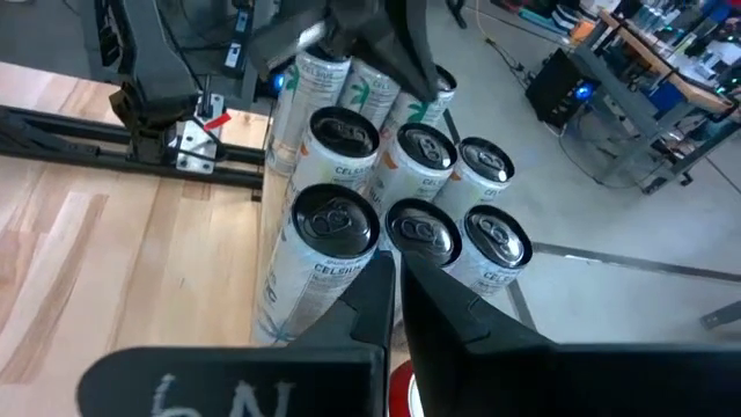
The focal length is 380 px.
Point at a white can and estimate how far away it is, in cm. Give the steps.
Pixel: (482, 174)
Endpoints: (455, 165), (493, 199)
Size in pixels = √((493 − 455)² + (199 − 165)²) = 51 px
Actual size ≈ 4.4 cm
Distance from the camera = focal length × actual size / size in pixels = 380 × 4.4 / 51 = 32.8 cm
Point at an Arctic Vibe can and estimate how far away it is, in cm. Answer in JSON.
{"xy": [317, 73], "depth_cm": 33.8}
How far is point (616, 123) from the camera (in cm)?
310.4
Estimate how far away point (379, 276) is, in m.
0.087
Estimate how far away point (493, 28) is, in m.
4.337
